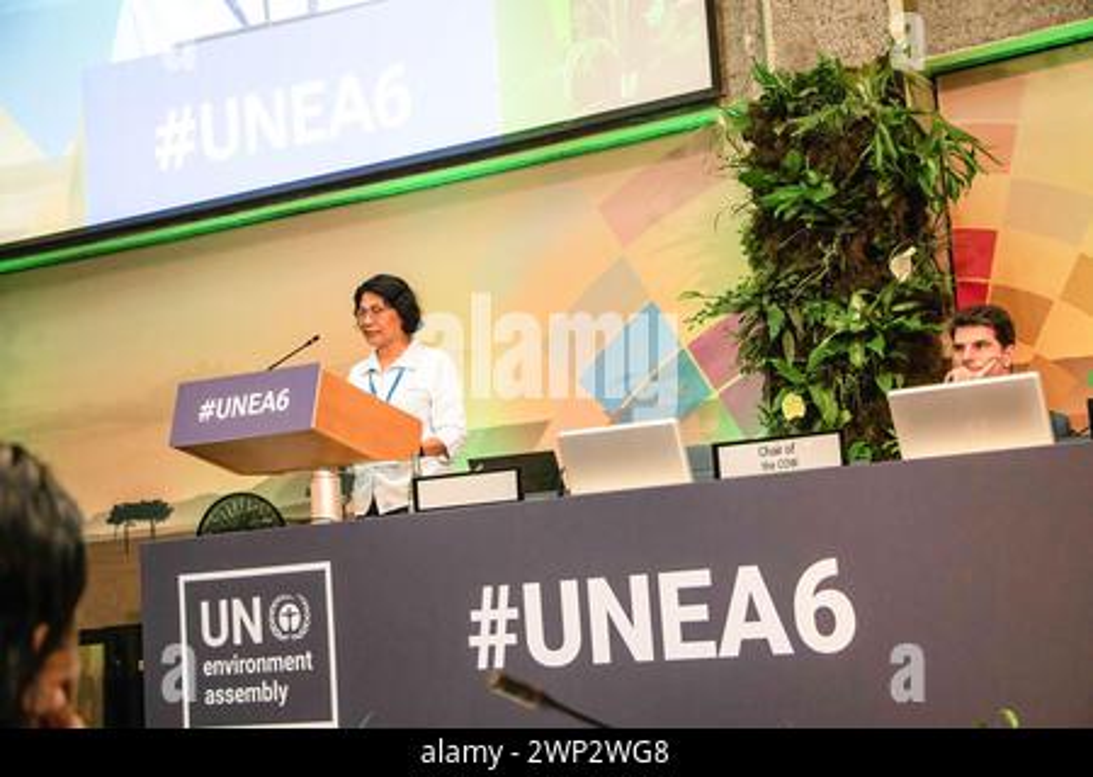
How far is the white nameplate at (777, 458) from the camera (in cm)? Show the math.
Endpoints: (713, 461), (841, 448)
Actual size ≈ 26.5 cm
Size in the image = √((841 − 713)² + (461 − 448)²) = 129 px
Focal length ≈ 1620 px
Depth = focal length × actual size ÷ size in the image = 1620 × 26.5 ÷ 129 = 332.8 cm
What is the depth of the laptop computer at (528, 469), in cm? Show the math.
Endpoints: (470, 470), (557, 461)
Actual size ≈ 21.7 cm
Size in the image = √((557 − 470)² + (470 − 461)²) = 87 px
Depth = focal length × actual size ÷ size in the image = 1620 × 21.7 ÷ 87 = 404.1 cm
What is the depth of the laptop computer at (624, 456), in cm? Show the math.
Endpoints: (558, 463), (685, 449)
Actual size ≈ 26.6 cm
Size in the image = √((685 − 558)² + (463 − 449)²) = 128 px
Depth = focal length × actual size ÷ size in the image = 1620 × 26.6 ÷ 128 = 336.7 cm
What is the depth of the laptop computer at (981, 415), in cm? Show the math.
Endpoints: (893, 427), (1047, 407)
Actual size ≈ 29.0 cm
Size in the image = √((1047 − 893)² + (427 − 407)²) = 155 px
Depth = focal length × actual size ÷ size in the image = 1620 × 29.0 ÷ 155 = 303.1 cm
